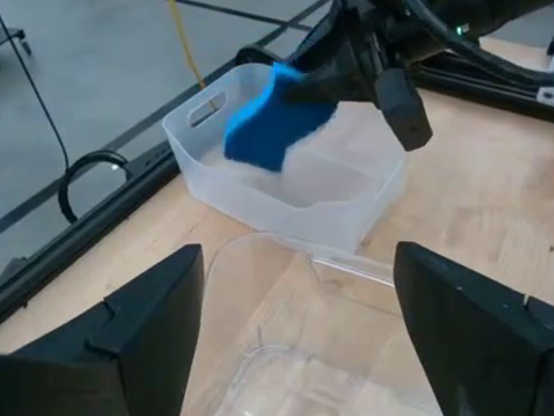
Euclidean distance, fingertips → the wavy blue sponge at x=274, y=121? About 26.4 centimetres straight-line.
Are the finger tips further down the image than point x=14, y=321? No.
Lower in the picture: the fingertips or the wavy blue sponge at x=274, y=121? The fingertips are lower in the picture.
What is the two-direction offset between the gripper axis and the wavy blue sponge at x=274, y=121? Go 0.4 centimetres to the right and 2.3 centimetres down.
